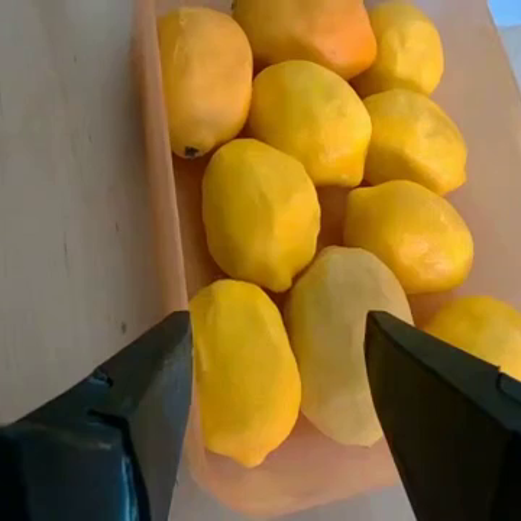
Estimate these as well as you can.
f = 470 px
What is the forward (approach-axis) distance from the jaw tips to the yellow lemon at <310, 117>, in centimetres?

approximately 12.6 cm

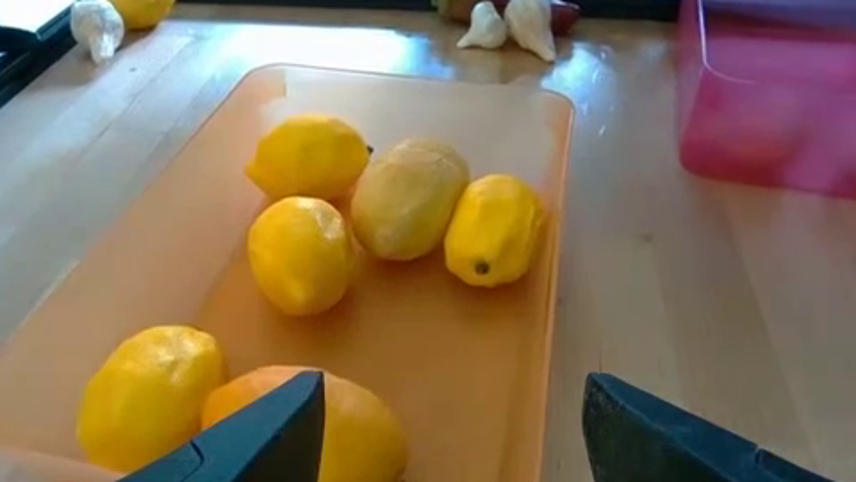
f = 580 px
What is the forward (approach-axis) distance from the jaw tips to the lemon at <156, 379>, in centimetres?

approximately 8.6 cm

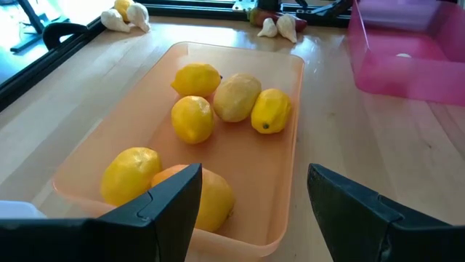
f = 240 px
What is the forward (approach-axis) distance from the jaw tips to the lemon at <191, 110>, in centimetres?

approximately 16.4 cm

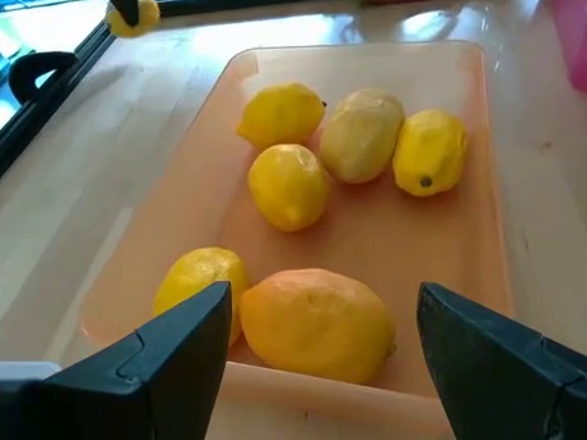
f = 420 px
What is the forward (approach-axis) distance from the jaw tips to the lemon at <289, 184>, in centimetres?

approximately 15.0 cm

